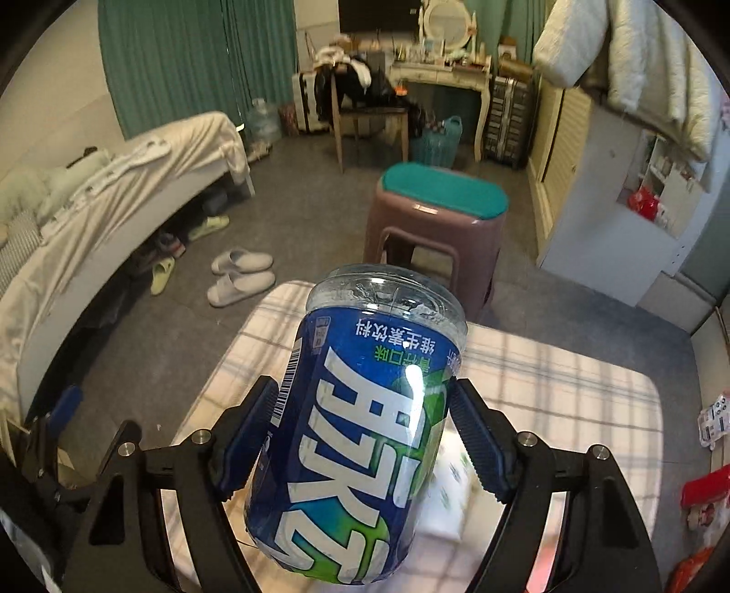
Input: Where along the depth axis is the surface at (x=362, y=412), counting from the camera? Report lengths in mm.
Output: 84
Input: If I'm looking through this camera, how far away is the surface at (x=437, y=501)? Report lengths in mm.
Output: 152
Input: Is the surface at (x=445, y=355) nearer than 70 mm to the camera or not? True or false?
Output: false
